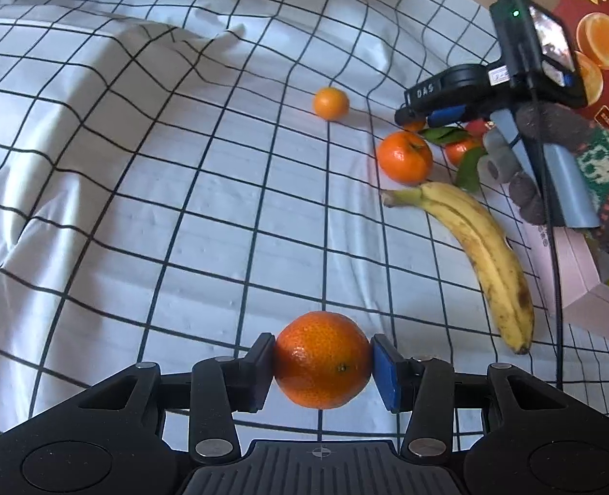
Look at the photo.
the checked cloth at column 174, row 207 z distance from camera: 8 in
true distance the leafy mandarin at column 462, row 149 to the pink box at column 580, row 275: 7 in
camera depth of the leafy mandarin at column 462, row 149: 14 in
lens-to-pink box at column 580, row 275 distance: 11 in
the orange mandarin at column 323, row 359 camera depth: 5 in
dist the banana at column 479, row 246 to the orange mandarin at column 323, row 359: 8 in
